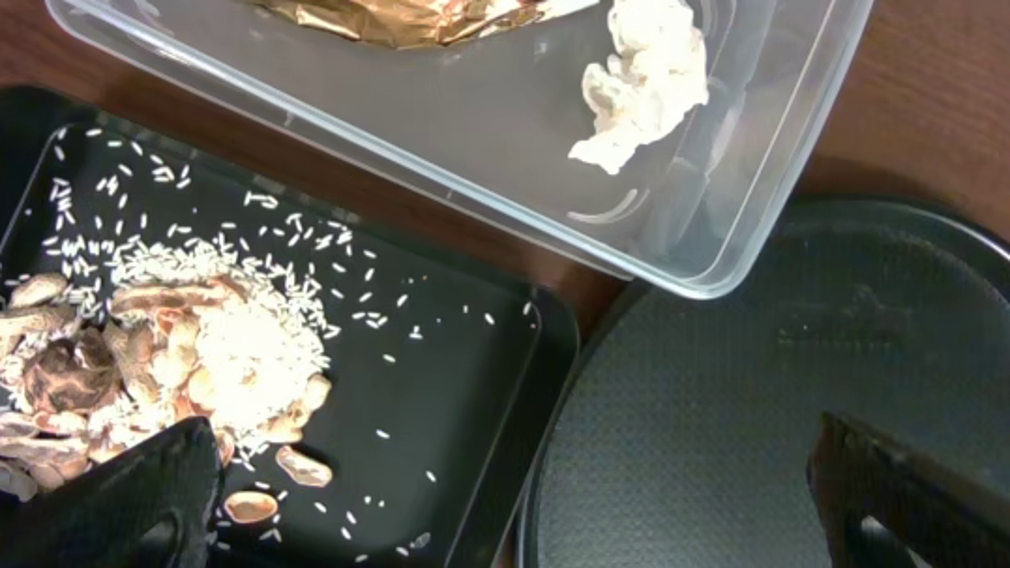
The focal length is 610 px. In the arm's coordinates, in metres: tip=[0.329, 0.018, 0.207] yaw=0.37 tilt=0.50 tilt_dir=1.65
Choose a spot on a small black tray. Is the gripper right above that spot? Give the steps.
Small black tray: at (467, 392)
Spot straight below the gripper: (451, 304)
Offset right in the image ≈ 0.008 m
Offset up in the image ≈ -0.045 m
Image right, in the arm's axes = (cos(yaw), sin(yaw)) = (cos(0.37), sin(0.37)) = (0.932, 0.362)
Image up, in the arm's axes = (-sin(yaw), cos(yaw)) = (-0.362, 0.932)
Move = offset right × image right + offset up × image up = 0.008 × (0.932, 0.362) + (-0.045) × (-0.362, 0.932) = (0.024, -0.039) m
Goal = tip + move = (0.329, 0.018) + (0.024, -0.039) = (0.353, -0.021) m
Distance to move = √(0.024² + (-0.039)²) = 0.046 m
Lined up (within 0.02 m)? 0.046 ≥ 0.02, so no
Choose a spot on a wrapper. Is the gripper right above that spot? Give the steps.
Wrapper: at (392, 4)
Spot straight below the gripper: (451, 304)
Offset right in the image ≈ -0.029 m
Offset up in the image ≈ 0.140 m
Image right, in the arm's axes = (cos(yaw), sin(yaw)) = (cos(0.37), sin(0.37)) = (0.932, 0.362)
Image up, in the arm's axes = (-sin(yaw), cos(yaw)) = (-0.362, 0.932)
Move = offset right × image right + offset up × image up = -0.029 × (0.932, 0.362) + 0.140 × (-0.362, 0.932) = (-0.078, 0.120) m
Goal = tip + move = (0.329, 0.018) + (-0.078, 0.120) = (0.251, 0.138) m
Distance to move = √((-0.078)² + 0.120²) = 0.143 m
Lined up (within 0.02 m)? 0.143 ≥ 0.02, so no
